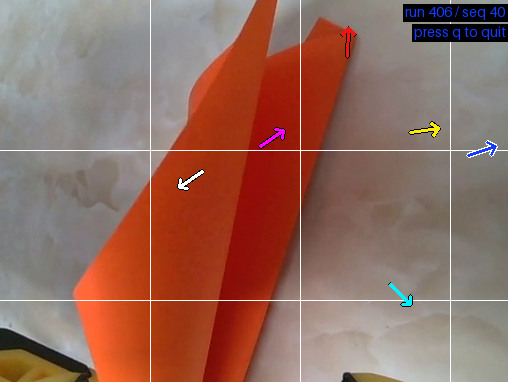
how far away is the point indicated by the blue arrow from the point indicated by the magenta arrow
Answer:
~0.063 meters
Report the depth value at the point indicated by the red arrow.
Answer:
~0.153 meters
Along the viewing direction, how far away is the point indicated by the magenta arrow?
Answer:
~0.157 meters
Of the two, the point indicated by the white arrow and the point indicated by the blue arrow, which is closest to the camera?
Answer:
the point indicated by the white arrow
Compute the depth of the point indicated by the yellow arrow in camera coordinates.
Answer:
~0.133 meters
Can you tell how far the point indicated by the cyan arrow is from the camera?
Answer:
~0.131 meters
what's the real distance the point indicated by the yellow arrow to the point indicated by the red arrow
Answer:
~0.047 meters
